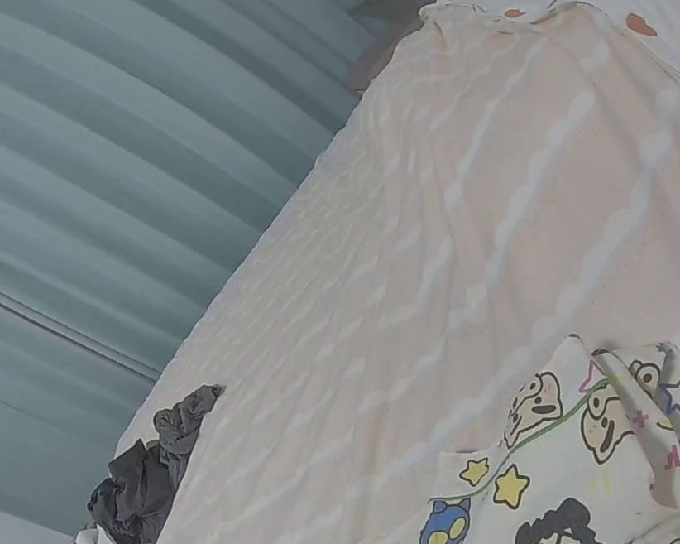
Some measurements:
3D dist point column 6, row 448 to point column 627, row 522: 261.5 centimetres
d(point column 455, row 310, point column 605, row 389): 17.4 centimetres
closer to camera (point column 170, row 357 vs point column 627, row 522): point column 627, row 522
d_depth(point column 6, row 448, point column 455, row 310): 139.3 centimetres
